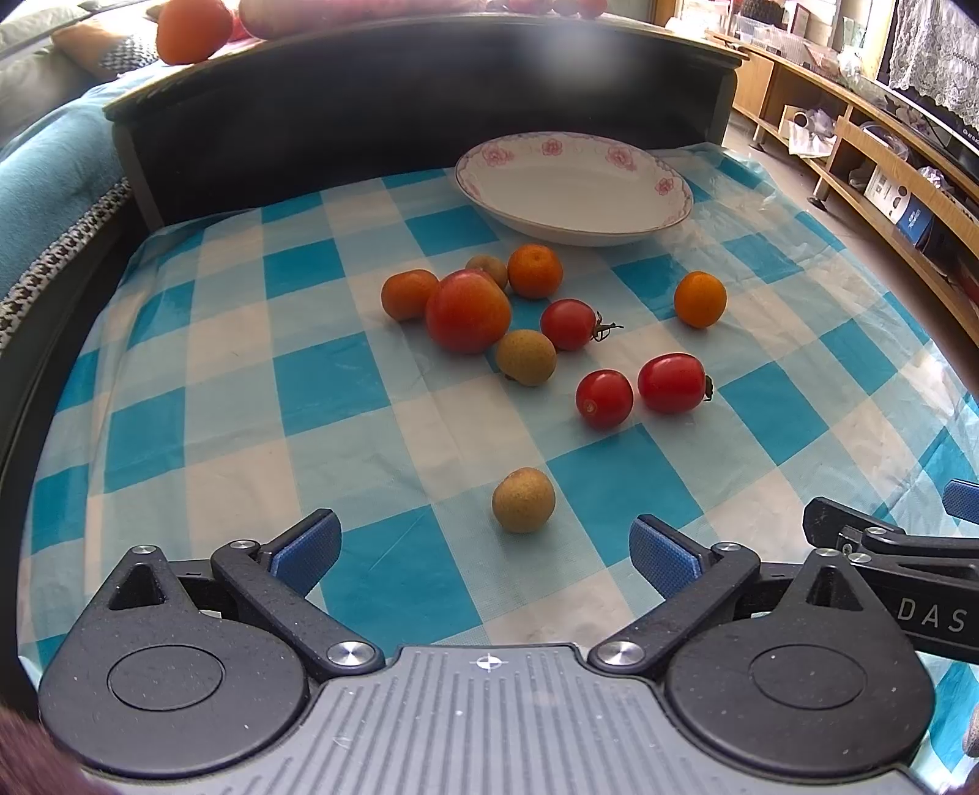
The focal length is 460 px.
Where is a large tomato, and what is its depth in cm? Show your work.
Location: (467, 310)
Endpoints: (433, 339), (498, 287)
Span in the image = √((498 − 433)² + (339 − 287)²) = 83 px
Actual span ≈ 4.2 cm
Depth = focal length × actual span ÷ span in the image = 460 × 4.2 ÷ 83 = 23.3 cm
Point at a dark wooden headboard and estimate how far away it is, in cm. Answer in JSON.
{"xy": [368, 104], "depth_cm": 31.9}
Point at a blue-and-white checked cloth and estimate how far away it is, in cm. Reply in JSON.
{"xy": [343, 380], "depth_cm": 23.1}
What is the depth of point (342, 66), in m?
0.287
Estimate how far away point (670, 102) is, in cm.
36.8
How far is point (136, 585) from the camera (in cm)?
7.1
